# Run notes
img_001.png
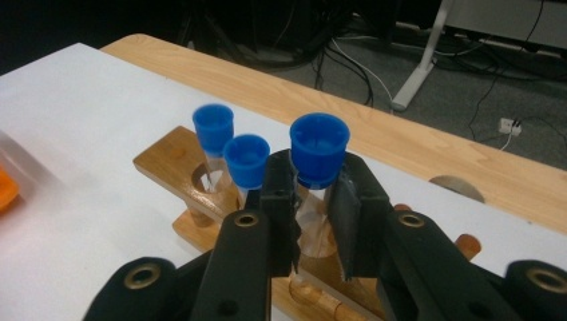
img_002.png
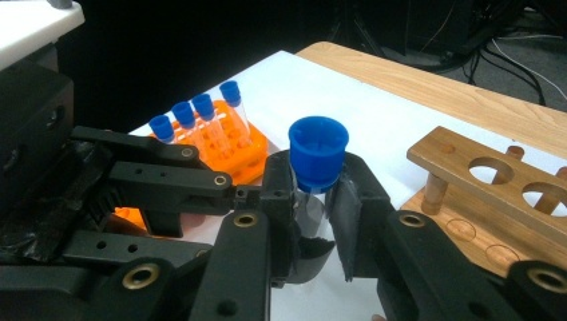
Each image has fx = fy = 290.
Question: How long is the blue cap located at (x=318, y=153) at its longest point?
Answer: Around 0.020 meters long.

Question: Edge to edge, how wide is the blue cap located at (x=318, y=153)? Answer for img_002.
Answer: That'd be about 0.012 meters.

